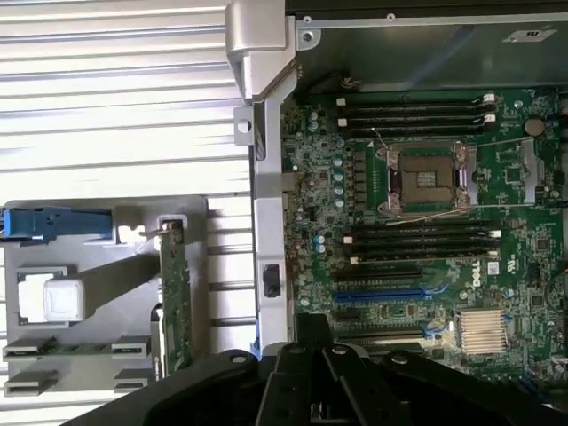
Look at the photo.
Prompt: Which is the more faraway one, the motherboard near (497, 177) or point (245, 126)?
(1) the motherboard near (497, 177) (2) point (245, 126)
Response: (1) the motherboard near (497, 177)

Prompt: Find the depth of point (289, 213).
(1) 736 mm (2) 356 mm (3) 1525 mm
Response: (2) 356 mm

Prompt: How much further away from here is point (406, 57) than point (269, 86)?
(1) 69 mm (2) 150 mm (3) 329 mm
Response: (1) 69 mm

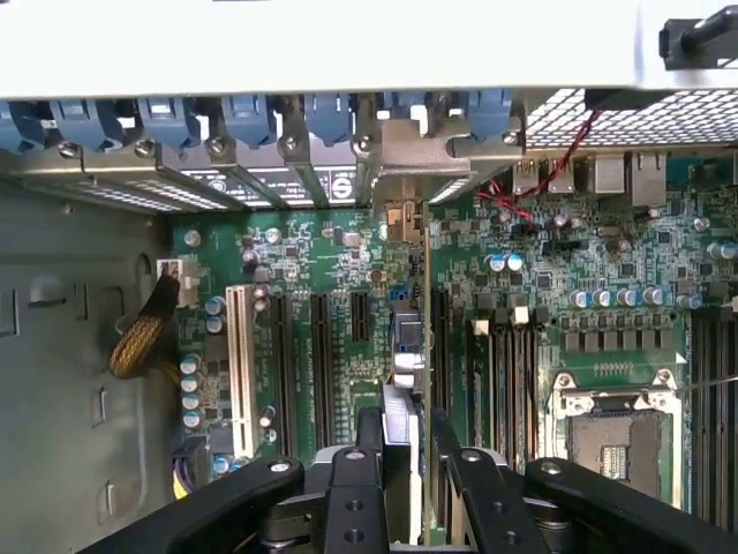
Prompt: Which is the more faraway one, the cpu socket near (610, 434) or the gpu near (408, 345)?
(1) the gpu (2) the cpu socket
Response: (2) the cpu socket

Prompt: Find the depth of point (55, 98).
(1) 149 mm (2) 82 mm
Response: (2) 82 mm

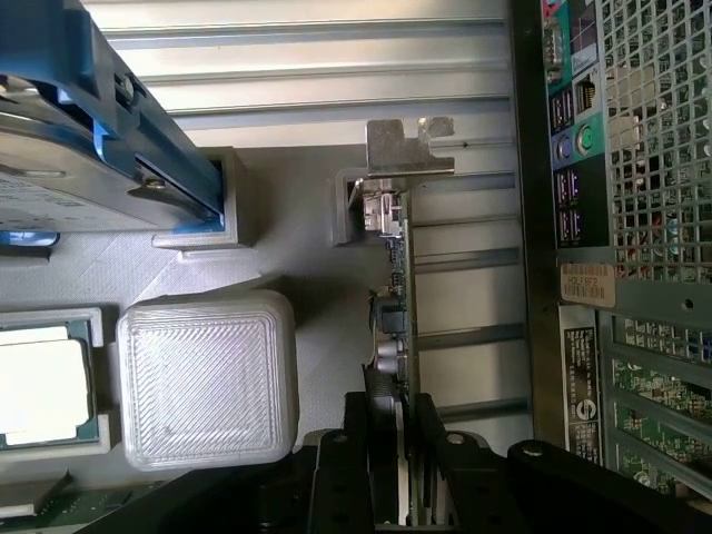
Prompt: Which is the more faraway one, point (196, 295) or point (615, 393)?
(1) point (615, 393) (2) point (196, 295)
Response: (1) point (615, 393)

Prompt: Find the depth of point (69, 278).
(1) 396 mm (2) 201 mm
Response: (2) 201 mm

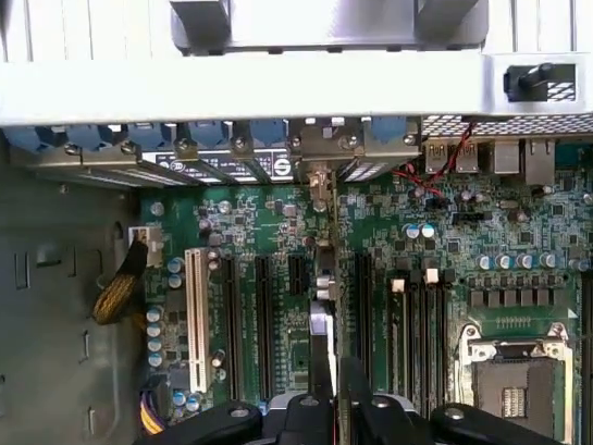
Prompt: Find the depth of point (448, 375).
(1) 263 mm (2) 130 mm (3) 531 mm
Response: (1) 263 mm

